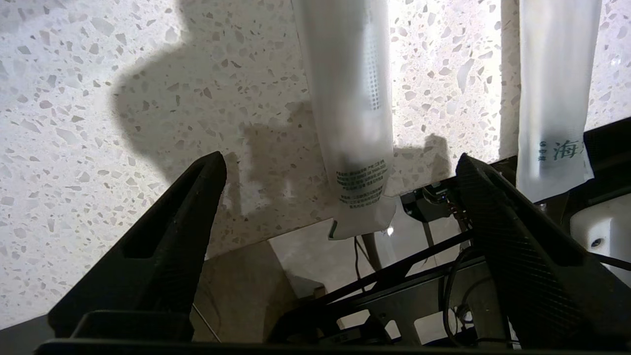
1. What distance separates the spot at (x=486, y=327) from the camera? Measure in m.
0.299 m
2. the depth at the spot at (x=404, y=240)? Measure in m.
0.929 m
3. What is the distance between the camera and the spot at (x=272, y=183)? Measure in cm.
15.3 cm
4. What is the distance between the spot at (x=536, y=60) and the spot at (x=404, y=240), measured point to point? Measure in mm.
856 mm
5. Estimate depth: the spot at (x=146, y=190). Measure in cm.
15.0 cm
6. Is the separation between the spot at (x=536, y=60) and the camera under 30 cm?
Yes
